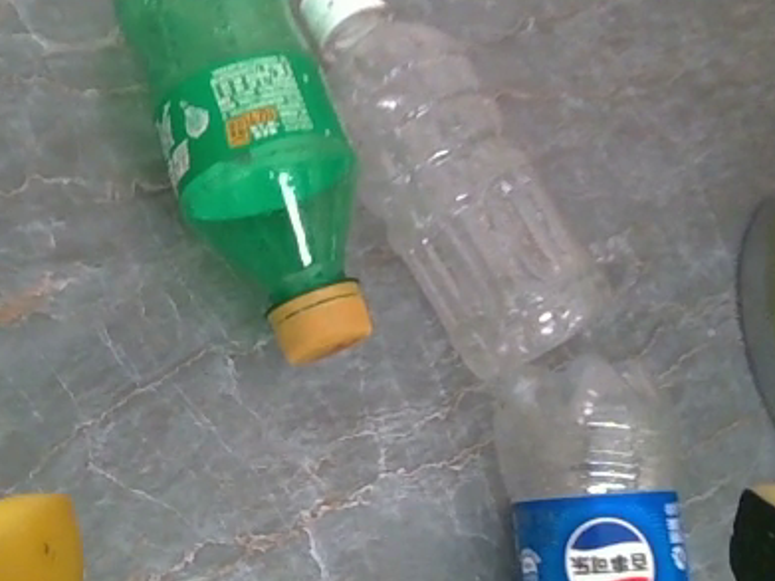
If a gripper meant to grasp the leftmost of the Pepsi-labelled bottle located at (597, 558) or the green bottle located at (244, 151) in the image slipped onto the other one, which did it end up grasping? The Pepsi-labelled bottle
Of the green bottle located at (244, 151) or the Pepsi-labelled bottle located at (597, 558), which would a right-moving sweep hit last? The Pepsi-labelled bottle
